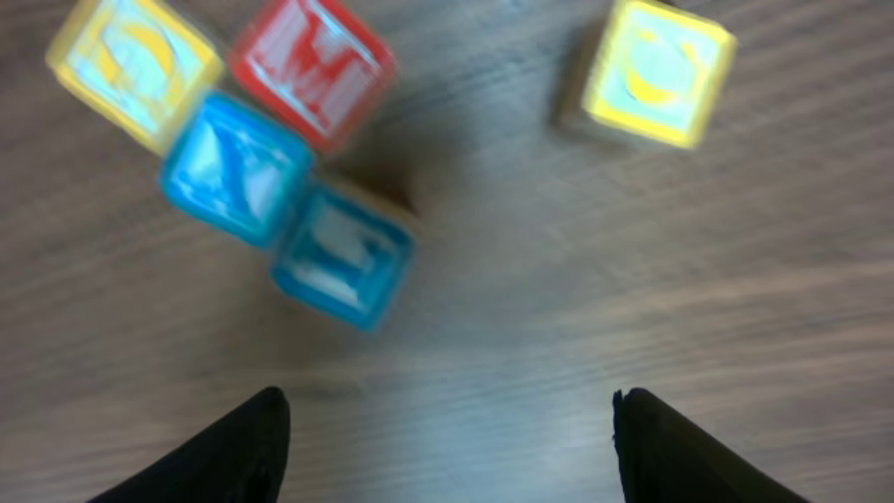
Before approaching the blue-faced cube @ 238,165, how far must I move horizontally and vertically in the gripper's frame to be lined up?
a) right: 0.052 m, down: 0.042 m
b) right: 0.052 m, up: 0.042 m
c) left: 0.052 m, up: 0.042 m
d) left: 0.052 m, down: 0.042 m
c
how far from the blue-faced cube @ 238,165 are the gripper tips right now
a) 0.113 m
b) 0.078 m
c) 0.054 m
b
